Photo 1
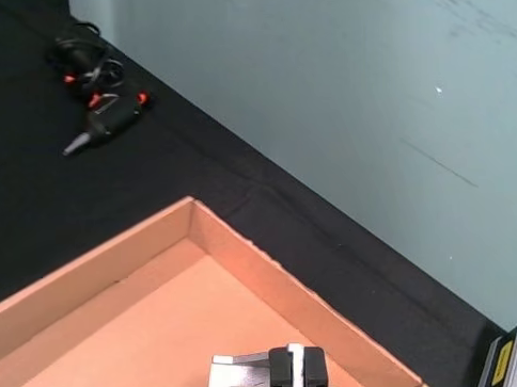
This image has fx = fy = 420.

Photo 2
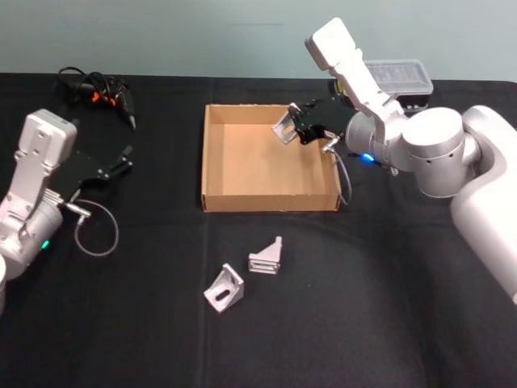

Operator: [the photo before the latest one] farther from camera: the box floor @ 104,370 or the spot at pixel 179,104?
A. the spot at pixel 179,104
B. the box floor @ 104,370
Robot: A. the spot at pixel 179,104
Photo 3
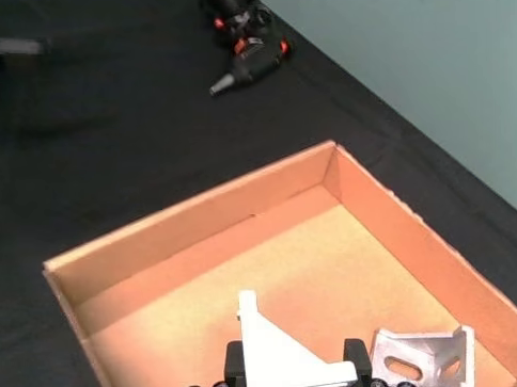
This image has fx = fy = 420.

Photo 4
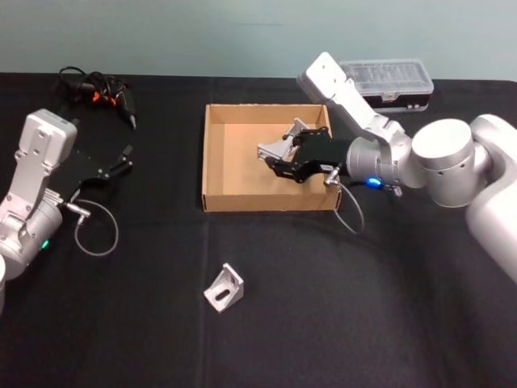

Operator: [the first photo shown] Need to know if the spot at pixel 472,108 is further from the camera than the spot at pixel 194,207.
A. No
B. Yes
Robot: B. Yes
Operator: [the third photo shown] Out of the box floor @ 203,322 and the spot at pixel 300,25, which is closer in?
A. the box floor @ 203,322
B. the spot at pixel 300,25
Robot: A. the box floor @ 203,322
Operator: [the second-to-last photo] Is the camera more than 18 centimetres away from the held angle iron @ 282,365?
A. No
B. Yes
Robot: A. No
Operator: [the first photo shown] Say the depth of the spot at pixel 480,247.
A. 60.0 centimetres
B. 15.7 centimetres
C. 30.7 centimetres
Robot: A. 60.0 centimetres
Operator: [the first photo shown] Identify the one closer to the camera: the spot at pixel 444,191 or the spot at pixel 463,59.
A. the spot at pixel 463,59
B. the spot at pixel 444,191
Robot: A. the spot at pixel 463,59
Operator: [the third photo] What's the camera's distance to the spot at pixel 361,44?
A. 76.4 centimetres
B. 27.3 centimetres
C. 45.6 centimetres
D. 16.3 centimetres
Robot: A. 76.4 centimetres
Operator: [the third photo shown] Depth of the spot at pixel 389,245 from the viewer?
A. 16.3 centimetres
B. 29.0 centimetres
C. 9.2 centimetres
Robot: B. 29.0 centimetres
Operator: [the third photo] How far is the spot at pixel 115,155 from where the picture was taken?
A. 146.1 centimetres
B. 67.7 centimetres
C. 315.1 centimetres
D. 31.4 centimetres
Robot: D. 31.4 centimetres
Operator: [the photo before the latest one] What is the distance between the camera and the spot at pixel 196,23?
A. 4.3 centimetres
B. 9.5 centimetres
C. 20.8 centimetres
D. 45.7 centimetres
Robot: D. 45.7 centimetres
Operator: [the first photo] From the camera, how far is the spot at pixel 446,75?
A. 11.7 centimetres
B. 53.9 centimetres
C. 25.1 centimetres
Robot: B. 53.9 centimetres
